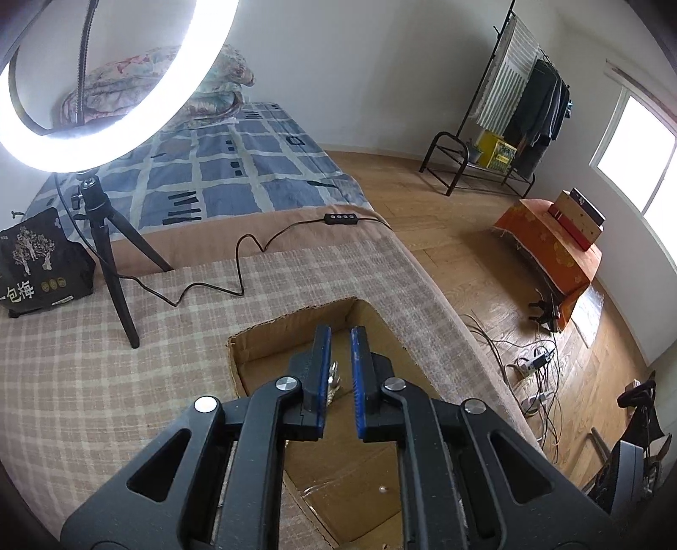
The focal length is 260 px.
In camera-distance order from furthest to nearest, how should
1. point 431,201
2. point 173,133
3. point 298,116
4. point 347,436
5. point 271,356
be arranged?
1. point 431,201
2. point 298,116
3. point 173,133
4. point 271,356
5. point 347,436

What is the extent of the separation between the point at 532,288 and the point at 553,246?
0.920 feet

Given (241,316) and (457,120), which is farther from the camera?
(457,120)

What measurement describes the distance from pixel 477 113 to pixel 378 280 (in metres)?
1.651

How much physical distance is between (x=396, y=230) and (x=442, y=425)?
1146 mm

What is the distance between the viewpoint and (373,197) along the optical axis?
1.324 metres

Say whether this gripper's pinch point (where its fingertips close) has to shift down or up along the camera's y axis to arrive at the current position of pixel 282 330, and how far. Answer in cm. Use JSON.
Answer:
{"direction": "down", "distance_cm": 3.4}

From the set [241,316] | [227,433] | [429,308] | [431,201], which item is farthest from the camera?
[431,201]

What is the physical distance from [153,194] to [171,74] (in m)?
0.449

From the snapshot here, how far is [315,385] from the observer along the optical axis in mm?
78

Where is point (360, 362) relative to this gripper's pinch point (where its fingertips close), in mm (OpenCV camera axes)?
(8, 1, -38)

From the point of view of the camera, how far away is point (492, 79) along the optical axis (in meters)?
1.147

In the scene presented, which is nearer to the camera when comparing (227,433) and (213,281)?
(227,433)

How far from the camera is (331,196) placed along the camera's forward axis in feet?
2.000

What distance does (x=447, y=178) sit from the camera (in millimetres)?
1852

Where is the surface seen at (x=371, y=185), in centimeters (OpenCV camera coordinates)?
(18.5, -46.4, 142.2)

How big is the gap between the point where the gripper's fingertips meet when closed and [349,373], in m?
0.193

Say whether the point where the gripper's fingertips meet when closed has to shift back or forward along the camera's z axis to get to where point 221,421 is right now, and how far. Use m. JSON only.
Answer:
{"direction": "back", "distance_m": 0.069}

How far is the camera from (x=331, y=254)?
1.448 ft

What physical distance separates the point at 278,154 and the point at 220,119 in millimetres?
341

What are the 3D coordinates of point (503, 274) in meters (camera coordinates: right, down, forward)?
(0.865, 0.040, 1.183)

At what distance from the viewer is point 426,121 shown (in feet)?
5.667

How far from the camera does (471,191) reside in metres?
1.898

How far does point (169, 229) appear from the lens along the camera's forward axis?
0.382 metres

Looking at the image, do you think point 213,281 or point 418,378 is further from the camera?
point 213,281

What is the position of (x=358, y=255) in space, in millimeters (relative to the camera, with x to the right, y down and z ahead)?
(34, -20, 457)

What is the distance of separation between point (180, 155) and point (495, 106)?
6.226ft
